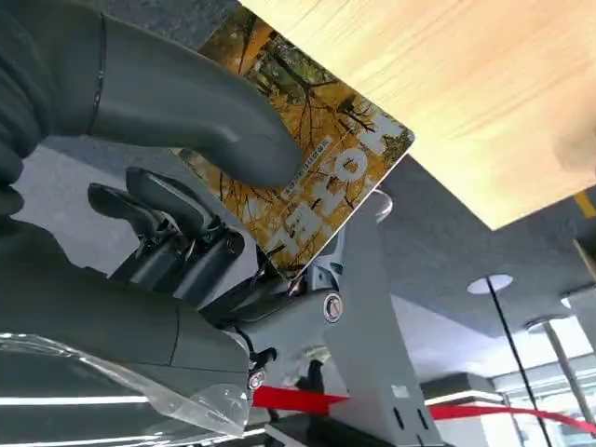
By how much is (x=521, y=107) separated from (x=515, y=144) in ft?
0.17

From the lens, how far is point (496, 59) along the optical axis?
33.3 centimetres

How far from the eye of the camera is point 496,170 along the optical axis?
0.45 m

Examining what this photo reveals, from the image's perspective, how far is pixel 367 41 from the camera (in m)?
0.31

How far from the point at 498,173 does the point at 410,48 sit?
0.685ft

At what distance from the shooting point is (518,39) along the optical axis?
0.32m

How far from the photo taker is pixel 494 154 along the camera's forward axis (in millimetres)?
428

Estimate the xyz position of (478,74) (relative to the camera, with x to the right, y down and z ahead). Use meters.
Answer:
(0.154, -0.128, 0.345)

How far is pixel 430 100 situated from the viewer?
0.36m

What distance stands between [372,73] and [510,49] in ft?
0.37

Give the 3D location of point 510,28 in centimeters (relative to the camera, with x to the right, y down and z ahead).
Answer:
(16.4, -15.1, 31.1)

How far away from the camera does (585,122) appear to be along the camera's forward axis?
0.40 m

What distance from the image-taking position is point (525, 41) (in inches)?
12.62

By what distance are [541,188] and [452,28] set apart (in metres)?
0.27

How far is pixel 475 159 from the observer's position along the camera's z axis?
434 millimetres

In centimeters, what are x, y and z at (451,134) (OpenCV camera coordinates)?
(15.3, -8.9, 40.2)
